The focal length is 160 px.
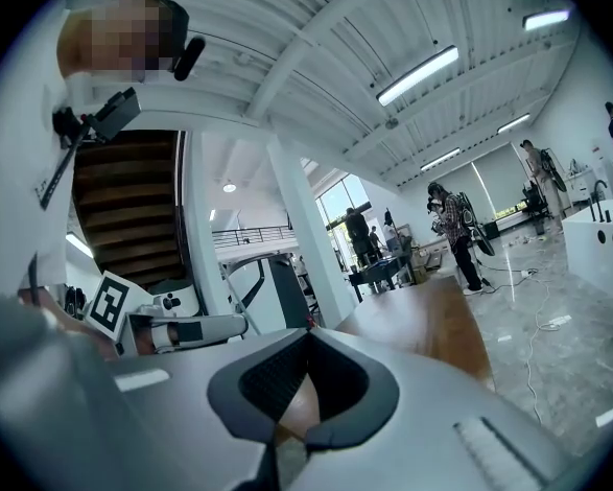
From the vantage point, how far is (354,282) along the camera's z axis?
176.7cm

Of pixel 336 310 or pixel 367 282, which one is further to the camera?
pixel 367 282

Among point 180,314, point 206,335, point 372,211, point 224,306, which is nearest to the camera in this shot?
point 206,335

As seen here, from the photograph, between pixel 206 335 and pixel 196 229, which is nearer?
pixel 206 335

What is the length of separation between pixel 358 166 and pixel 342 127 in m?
1.13

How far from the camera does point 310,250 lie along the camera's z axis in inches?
55.72

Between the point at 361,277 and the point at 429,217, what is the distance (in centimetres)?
470.7

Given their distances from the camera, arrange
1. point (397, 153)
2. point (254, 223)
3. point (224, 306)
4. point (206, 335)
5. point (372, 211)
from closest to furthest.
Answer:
point (206, 335) < point (224, 306) < point (397, 153) < point (372, 211) < point (254, 223)

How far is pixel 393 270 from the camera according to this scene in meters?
1.54

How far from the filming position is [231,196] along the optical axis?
6.80 m

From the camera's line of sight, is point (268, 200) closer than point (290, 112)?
No

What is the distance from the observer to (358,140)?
8.054 ft

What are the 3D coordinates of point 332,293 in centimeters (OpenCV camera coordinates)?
(22.0, 40.0, 127.8)

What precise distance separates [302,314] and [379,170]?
158.35 inches

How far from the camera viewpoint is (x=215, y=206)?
635.4 cm

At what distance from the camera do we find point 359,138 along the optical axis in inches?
94.70

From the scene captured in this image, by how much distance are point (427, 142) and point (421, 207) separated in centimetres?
249.9

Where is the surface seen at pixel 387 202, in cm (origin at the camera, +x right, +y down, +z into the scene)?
(317.3, -171.3, 564.5)

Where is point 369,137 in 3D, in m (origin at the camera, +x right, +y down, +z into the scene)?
(1.058, -1.855, 2.290)

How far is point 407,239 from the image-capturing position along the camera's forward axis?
8.396ft

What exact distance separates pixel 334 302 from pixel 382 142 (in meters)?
3.11

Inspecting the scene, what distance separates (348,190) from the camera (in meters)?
7.16

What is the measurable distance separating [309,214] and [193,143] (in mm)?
1299
